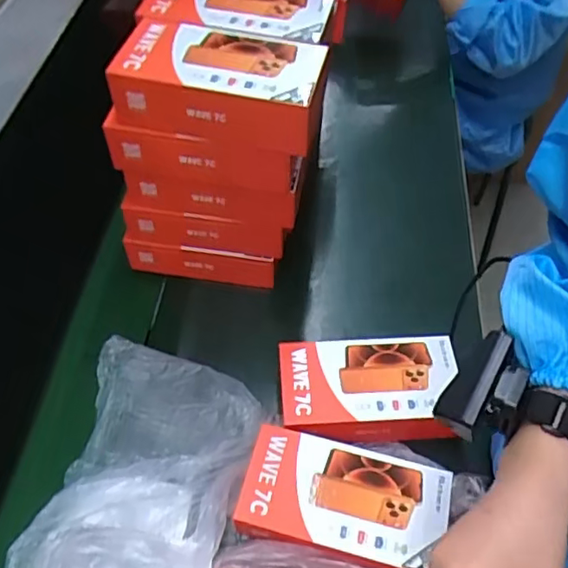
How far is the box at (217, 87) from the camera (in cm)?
55.0
